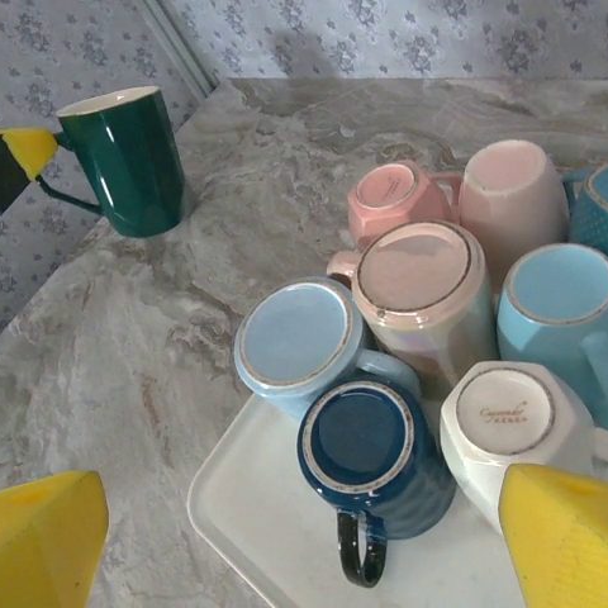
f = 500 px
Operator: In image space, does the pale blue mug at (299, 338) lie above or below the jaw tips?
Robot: above
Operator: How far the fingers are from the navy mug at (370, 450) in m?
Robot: about 0.208 metres
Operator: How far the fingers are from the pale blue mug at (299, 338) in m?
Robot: about 0.267 metres
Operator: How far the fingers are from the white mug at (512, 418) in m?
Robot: about 0.182 metres
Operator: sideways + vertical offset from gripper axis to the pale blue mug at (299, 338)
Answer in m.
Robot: 0.001 metres right, 0.104 metres down
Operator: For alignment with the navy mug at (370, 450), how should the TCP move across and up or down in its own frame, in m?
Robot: 0.042 metres right, 0.130 metres down
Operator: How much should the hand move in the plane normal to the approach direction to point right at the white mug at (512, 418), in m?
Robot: 0.105 metres right, 0.082 metres down
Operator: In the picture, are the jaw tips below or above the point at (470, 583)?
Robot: above
